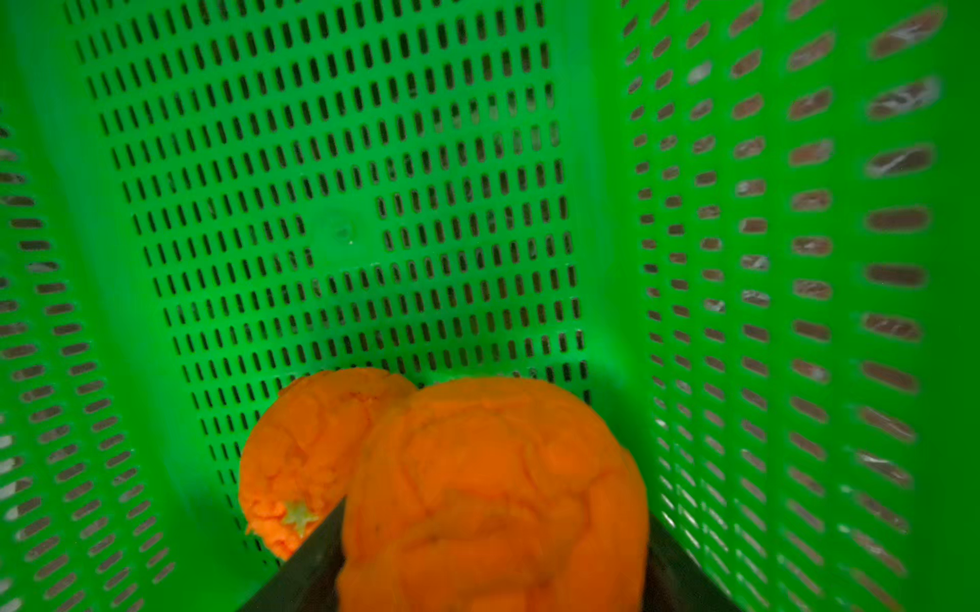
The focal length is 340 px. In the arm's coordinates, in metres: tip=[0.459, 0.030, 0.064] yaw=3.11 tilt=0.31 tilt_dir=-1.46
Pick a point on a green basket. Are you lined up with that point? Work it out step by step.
Green basket: pixel (644, 202)
Going straight down, the gripper lands at: (493, 418)
Error right in the image ~ 0.049 m
Error up in the image ~ 0.077 m
Image right, in the arm's axes = (cos(yaw), sin(yaw)) = (cos(3.11), sin(3.11)) = (-1.000, 0.032)
Image up, in the arm's axes = (-sin(yaw), cos(yaw)) = (-0.032, -1.000)
Move = error right * image right + error up * image up = 0.049 * (-1.000, 0.032) + 0.077 * (-0.032, -1.000) = (-0.051, -0.075) m
New position = tip + move = (0.459, 0.030) + (-0.051, -0.075) = (0.408, -0.045) m
Distance to move = sqrt((-0.051)**2 + (-0.075)**2) = 0.091 m
Lined up (within 0.02 m)? 0.091 >= 0.02, so no
